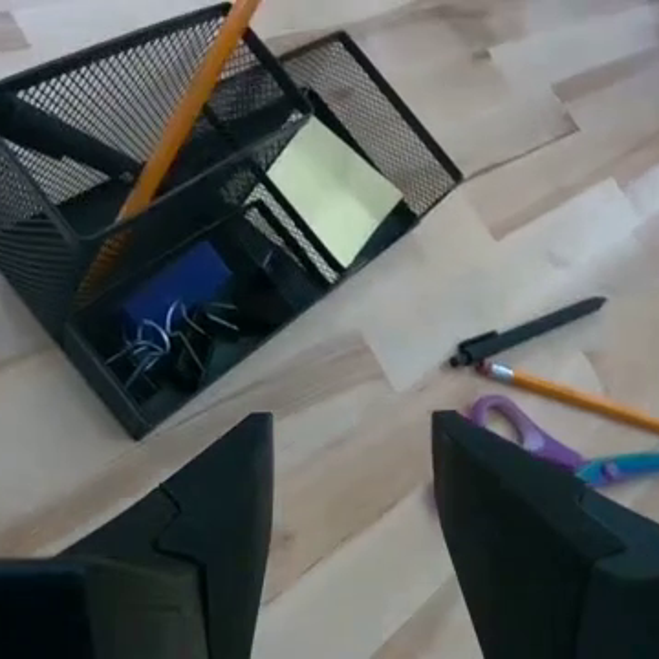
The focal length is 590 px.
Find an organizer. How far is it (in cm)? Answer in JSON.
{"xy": [97, 99], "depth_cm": 20.4}
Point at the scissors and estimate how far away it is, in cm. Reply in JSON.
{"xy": [610, 469], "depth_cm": 34.0}
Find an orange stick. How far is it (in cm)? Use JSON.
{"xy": [151, 180], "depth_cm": 22.6}
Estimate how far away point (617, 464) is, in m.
0.346
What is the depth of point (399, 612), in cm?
27.1
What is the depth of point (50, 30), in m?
0.297
